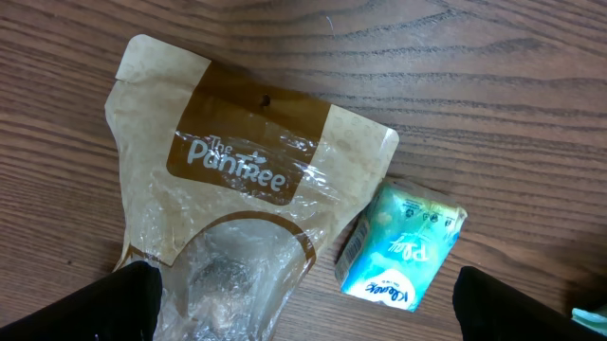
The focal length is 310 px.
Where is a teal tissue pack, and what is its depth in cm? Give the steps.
Location: (412, 219)
Edges: (358, 225), (439, 266)
Apparent size = sqrt((439 - 358)^2 + (266 - 225)^2) = 91 px
Actual size: about 5.3 cm
Distance from the camera = focal length * actual size / apparent size = 310 * 5.3 / 91 = 18.1 cm
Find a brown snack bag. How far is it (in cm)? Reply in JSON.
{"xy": [253, 162], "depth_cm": 16.6}
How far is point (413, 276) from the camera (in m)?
0.18
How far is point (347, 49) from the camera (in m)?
0.17
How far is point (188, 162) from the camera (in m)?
0.16
